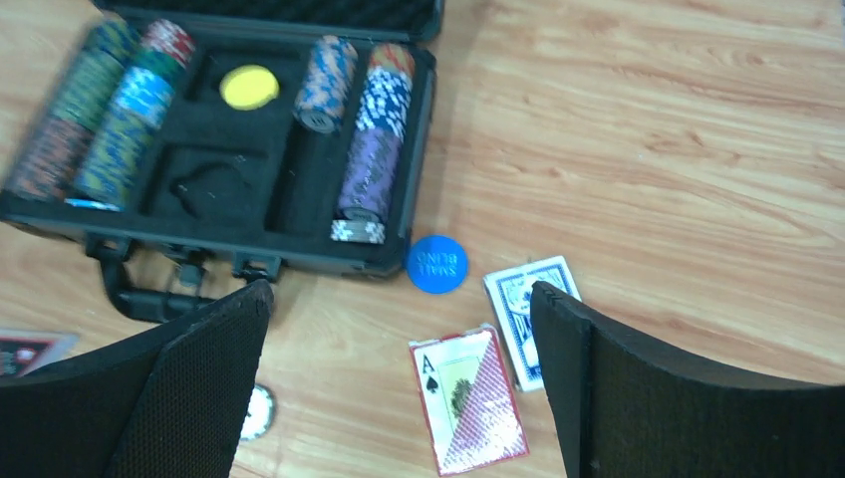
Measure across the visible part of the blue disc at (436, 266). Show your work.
Physical size ~ 4.9 cm
Edge pixels: (436, 235), (436, 293)
Apparent size = 293 - 235 = 58 px
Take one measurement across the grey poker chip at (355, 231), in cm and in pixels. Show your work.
Physical size ~ 3.7 cm
Edge pixels: (332, 230), (384, 233)
Apparent size = sqrt((384 - 332)**2 + (233 - 230)**2) = 52 px
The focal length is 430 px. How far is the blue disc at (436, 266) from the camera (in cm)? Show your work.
Distance = focal length * physical size / apparent size = 430 * 4.9 / 58 = 36.3 cm
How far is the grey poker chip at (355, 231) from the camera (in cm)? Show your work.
Distance = focal length * physical size / apparent size = 430 * 3.7 / 52 = 30.6 cm
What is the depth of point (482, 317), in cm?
34.5
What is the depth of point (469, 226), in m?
0.374
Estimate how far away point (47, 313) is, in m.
0.358
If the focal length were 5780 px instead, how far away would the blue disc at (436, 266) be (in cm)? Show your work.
Distance = focal length * physical size / apparent size = 5780 * 4.9 / 58 = 488.3 cm
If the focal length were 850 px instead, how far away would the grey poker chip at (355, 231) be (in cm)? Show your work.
Distance = focal length * physical size / apparent size = 850 * 3.7 / 52 = 60.5 cm
